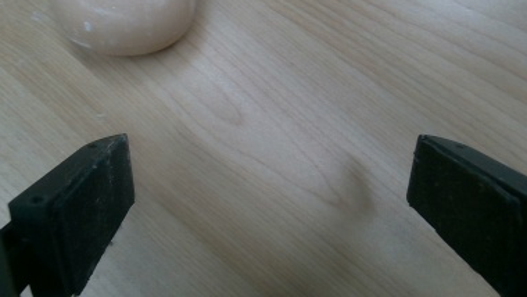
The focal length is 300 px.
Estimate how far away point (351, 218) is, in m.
0.110
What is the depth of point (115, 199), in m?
0.079
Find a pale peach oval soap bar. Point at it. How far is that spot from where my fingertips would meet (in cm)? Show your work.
Where the fingertips would meet: pixel (270, 147), depth ≈ 11.2 cm
Pale peach oval soap bar: pixel (122, 4), depth ≈ 10.0 cm
Ahead = object depth - fingertip depth = 10.0 - 11.2 = -1.2 cm
Right of the fingertips ≈ -5.0 cm
Down from the fingertips ≈ -4.8 cm
Distance = √(ahead² + right² + down²) = √((-1.2)² + (-5.0)² + (-4.8)²) = 7.0 cm
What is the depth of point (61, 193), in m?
0.060
